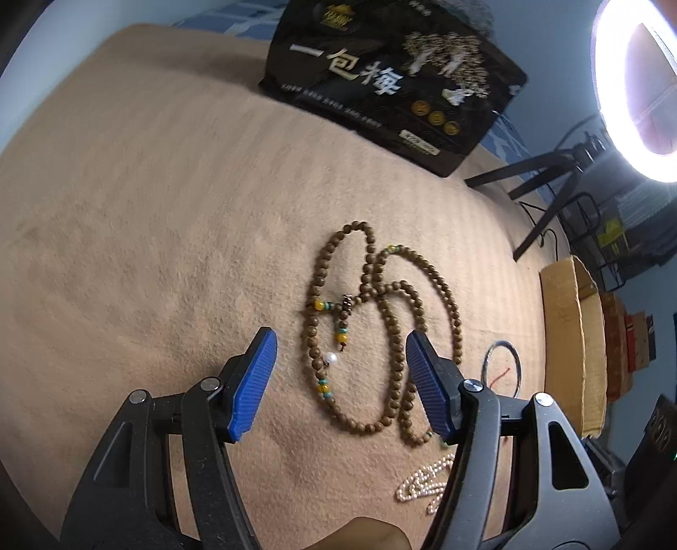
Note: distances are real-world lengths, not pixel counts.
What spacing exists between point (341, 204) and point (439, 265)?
100 millimetres

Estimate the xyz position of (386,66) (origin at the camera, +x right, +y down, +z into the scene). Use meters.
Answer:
(0.044, -0.189, 0.190)

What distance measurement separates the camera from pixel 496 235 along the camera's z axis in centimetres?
28.5

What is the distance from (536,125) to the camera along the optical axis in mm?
1168

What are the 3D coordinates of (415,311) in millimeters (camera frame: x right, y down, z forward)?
(57, 33, 187)

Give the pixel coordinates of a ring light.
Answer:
(635, 85)

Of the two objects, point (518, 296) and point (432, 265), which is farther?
point (518, 296)

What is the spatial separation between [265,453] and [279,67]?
30.6 cm

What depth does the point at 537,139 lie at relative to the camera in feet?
4.10

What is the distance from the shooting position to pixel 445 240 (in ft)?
0.76

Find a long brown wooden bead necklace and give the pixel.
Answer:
[383, 305]

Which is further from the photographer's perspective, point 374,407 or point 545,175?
point 545,175

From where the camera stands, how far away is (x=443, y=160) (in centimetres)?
25.6

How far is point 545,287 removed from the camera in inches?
11.37

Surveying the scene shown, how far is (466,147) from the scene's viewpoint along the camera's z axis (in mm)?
239

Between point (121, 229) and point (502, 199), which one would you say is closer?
point (121, 229)

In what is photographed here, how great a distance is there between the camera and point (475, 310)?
0.710 feet

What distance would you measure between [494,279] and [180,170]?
1.012ft

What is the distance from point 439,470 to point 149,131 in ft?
1.16
